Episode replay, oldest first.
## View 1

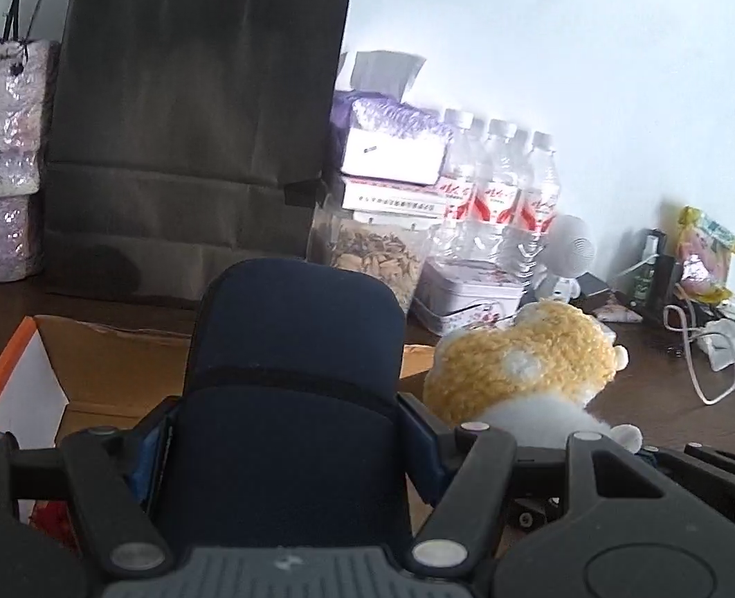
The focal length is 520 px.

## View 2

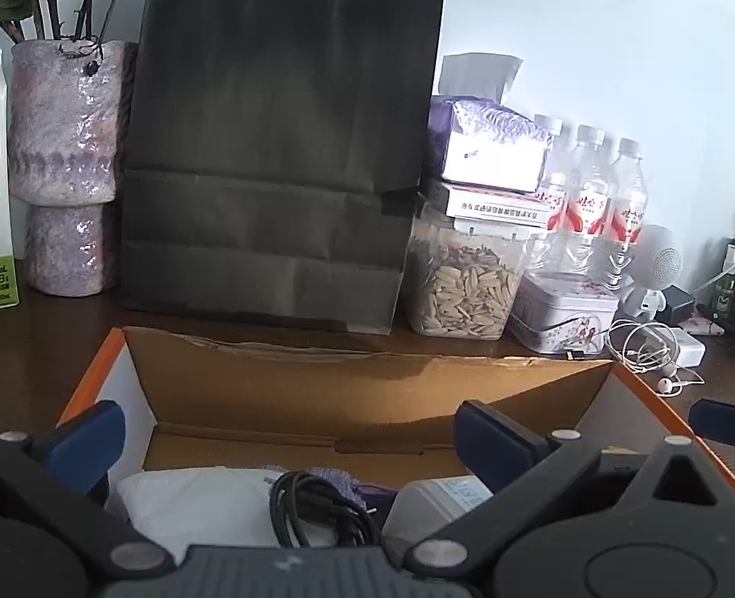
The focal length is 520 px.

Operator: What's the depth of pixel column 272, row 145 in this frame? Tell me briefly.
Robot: Looks like 41.7 cm.
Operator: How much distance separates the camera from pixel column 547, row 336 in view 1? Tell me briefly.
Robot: 22.4 cm from the camera.
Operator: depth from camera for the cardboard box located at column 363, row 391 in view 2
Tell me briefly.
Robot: Maybe 30.2 cm.
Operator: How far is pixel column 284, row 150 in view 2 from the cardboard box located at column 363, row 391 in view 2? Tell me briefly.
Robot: Around 22.4 cm.
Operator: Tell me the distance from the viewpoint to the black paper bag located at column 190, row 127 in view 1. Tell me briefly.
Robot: Close to 42.1 cm.
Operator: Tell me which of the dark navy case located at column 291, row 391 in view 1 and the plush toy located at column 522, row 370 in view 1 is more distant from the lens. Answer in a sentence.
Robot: The plush toy is the more distant one.
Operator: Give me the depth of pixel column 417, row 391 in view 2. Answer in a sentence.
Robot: It's about 31.0 cm away.
